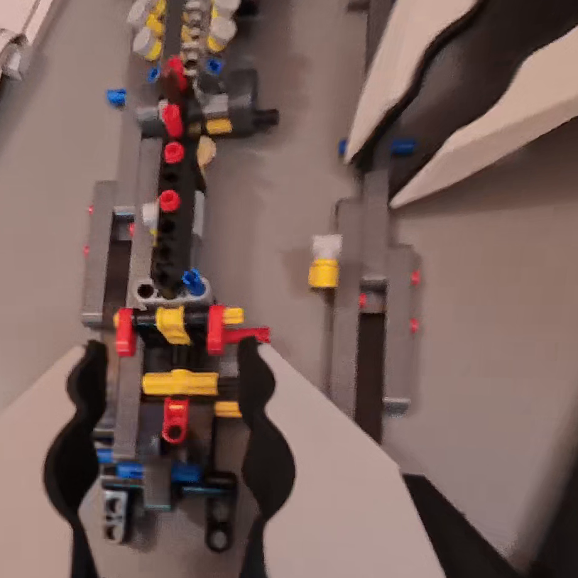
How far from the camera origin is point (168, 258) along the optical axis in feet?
0.55

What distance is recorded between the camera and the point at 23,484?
0.263 feet

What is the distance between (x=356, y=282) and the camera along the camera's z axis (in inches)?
7.89

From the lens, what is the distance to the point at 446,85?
236 mm

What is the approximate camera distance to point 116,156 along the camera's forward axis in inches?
8.73
